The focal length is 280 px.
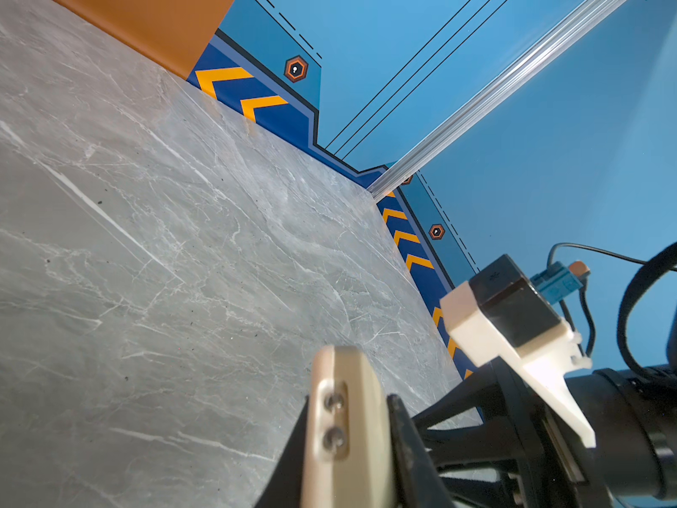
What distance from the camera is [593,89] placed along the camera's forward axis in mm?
622

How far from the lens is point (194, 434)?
0.711ft

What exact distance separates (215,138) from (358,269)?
312 millimetres

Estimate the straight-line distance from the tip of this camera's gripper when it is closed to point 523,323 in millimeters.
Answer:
92

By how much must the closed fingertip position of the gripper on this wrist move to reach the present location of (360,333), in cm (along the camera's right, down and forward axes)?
(3.1, 6.7, 34.9)

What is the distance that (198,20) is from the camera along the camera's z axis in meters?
0.412

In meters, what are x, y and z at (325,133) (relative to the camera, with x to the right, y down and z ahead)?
(-0.031, -0.267, 0.670)

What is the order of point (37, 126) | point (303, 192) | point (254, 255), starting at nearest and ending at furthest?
point (37, 126) < point (254, 255) < point (303, 192)

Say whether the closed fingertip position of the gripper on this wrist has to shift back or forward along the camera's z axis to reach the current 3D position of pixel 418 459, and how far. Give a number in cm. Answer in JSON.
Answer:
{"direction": "back", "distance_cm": 2.9}

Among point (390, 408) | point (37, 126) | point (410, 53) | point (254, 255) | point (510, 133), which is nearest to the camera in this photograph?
point (390, 408)

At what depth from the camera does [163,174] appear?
0.315 metres

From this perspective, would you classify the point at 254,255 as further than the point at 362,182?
No

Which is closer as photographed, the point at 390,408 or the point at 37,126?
the point at 390,408

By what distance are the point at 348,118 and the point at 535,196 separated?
0.492 meters

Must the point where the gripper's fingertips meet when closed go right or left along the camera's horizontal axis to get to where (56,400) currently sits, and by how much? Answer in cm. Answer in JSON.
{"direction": "left", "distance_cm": 16.7}

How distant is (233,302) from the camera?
0.982 feet

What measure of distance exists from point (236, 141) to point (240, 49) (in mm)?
142

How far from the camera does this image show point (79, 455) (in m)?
0.171

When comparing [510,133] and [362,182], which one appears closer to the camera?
[510,133]

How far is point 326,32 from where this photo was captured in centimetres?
48.8

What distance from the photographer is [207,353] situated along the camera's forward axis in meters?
0.254

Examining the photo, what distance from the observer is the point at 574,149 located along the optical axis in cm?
63.3

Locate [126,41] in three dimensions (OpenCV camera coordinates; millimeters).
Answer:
(-287, -271, 398)

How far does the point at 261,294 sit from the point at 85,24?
0.357 m

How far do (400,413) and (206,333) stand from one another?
227 mm

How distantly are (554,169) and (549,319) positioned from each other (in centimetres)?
71.0

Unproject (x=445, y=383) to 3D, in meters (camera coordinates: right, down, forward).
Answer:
(0.222, 0.251, 0.582)
